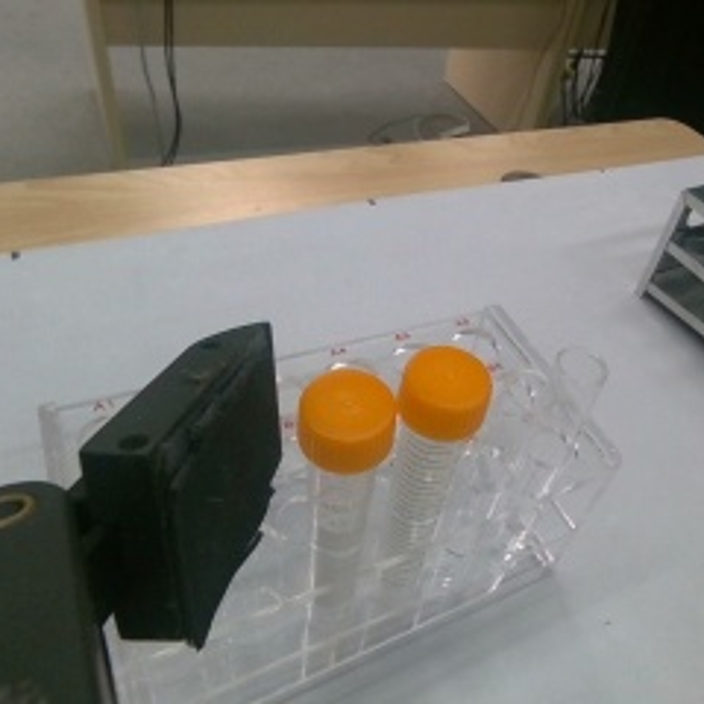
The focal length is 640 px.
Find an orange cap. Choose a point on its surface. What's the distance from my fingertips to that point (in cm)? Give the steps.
Where the fingertips would meet: at (502, 363), depth ~ 11.2 cm
Orange cap: at (347, 400), depth ~ 13.5 cm
Ahead = object depth - fingertip depth = 13.5 - 11.2 = 2.3 cm
Right of the fingertips ~ -3.1 cm
Down from the fingertips ~ 0.8 cm
Total distance = sqrt(ahead**2 + right**2 + down**2) = sqrt(2.3**2 + (-3.1)**2 + 0.8**2) = 3.9 cm
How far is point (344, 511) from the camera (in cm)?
15.2
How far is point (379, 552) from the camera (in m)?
0.169
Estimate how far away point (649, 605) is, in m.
0.247
